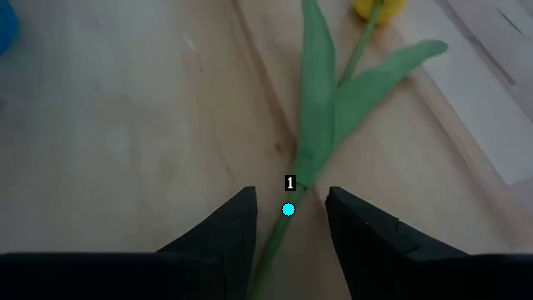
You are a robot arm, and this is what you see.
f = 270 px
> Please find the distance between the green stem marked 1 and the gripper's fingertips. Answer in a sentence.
Measured at the fingertips, my distance to the green stem marked 1 is 0.5 cm.
